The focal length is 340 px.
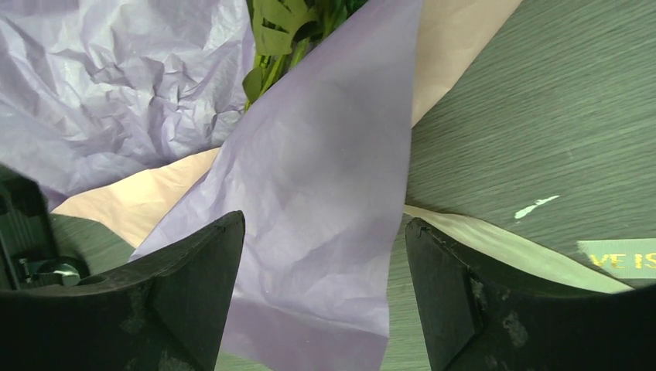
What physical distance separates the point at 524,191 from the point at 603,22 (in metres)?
0.10

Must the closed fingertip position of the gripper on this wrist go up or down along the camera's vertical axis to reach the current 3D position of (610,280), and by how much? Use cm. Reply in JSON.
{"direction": "down", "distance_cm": 3.9}

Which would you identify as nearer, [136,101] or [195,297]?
[195,297]

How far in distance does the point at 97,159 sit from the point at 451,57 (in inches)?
12.43

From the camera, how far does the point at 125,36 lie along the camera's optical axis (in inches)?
9.06

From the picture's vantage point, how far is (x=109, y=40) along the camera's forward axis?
0.23 meters

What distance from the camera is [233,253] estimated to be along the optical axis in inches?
5.39

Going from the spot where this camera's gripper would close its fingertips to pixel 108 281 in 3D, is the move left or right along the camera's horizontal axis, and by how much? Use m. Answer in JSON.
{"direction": "left", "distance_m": 0.047}

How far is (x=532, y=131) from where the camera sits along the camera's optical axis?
19.6 cm

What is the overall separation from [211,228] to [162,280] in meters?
0.05

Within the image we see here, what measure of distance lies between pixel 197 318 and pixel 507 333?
8.3 centimetres

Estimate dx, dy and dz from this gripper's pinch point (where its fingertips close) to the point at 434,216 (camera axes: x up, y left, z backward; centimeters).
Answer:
(-0.3, -7.3, -7.4)

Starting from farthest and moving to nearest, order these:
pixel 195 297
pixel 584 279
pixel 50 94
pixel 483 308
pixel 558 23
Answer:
pixel 50 94, pixel 584 279, pixel 558 23, pixel 195 297, pixel 483 308

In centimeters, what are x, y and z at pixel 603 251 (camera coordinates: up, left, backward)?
(-3.9, -16.2, -19.7)

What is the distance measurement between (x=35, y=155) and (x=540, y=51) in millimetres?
413

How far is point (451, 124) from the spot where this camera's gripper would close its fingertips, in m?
0.12

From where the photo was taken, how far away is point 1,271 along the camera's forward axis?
1.303 feet

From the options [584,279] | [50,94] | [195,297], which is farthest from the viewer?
[50,94]

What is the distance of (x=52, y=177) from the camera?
33.1 cm

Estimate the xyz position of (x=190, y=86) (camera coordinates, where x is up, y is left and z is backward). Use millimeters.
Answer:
(78, 108, -259)

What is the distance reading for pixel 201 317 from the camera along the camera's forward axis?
0.340 feet

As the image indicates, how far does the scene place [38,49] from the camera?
222 mm

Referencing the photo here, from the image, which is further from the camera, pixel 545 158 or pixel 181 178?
pixel 181 178

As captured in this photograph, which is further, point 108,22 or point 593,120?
point 108,22

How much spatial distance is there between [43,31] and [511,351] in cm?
30.0

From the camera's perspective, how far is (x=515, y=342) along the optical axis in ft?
0.21

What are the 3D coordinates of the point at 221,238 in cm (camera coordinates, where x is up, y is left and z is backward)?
(-1.9, 3.9, -12.2)
